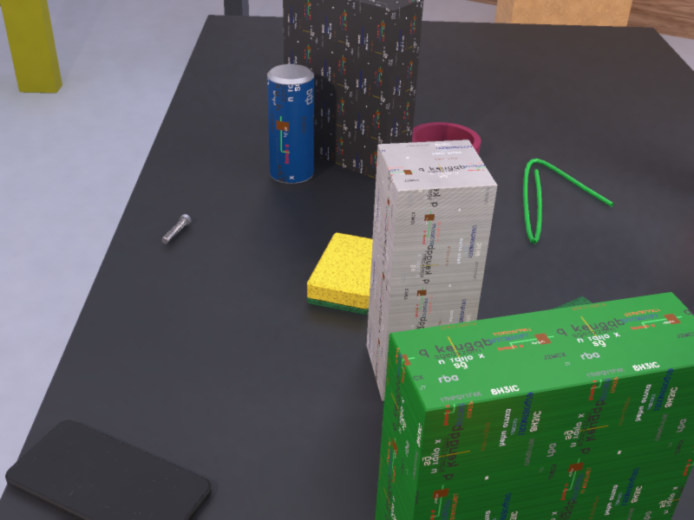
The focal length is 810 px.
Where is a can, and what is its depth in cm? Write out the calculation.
Location: (291, 123)
Edges: (290, 64), (290, 184)
Apparent size = 184 - 64 = 120 px
Physical size ≈ 13.9 cm
Distance from the camera = focal length * physical size / apparent size = 810 * 13.9 / 120 = 93.8 cm
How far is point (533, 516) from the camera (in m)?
0.454
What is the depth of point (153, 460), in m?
0.611
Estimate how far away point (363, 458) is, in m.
0.629
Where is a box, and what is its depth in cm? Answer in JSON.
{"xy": [427, 240], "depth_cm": 59.3}
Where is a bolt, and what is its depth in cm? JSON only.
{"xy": [177, 228], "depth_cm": 87.4}
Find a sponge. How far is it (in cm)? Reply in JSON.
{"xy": [343, 275], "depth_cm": 78.4}
